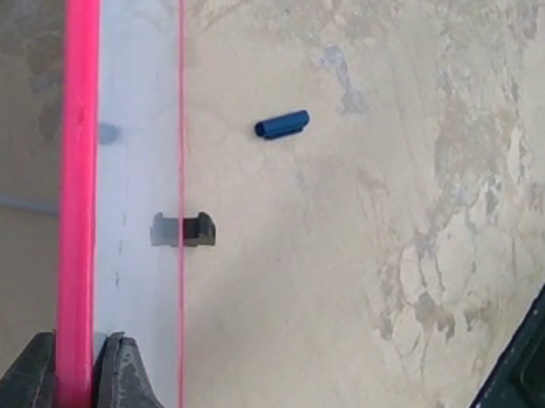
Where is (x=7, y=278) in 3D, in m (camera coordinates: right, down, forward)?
(-0.142, 0.040, 0.362)

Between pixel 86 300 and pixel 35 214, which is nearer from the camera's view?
pixel 86 300

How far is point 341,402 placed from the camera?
19.85 inches

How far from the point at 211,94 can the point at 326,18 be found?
130 mm

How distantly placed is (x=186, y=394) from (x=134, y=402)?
1.107 feet

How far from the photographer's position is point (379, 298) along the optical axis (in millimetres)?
543

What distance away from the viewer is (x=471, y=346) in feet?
1.970

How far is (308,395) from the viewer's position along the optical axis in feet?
1.595

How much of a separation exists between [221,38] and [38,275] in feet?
0.683

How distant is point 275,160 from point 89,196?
1.260ft

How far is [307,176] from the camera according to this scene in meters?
0.514

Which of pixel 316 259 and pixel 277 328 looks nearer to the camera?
pixel 277 328

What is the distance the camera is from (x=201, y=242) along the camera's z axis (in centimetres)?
44.4

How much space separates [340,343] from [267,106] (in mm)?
172

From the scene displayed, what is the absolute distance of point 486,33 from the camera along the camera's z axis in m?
0.676

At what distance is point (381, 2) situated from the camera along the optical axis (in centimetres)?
59.3

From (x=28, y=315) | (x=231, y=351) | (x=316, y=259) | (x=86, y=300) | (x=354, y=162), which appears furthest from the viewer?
(x=354, y=162)

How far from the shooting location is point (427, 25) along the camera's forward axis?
62.6 centimetres

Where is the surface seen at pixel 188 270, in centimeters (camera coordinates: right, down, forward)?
(-5.3, 4.1, 43.8)

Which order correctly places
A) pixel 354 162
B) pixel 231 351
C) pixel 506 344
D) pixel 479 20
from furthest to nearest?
pixel 479 20 → pixel 506 344 → pixel 354 162 → pixel 231 351

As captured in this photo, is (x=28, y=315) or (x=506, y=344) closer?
(x=28, y=315)

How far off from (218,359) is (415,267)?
19.7 cm

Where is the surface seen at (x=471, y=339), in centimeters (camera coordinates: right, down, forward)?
(15.3, 10.9, 60.2)
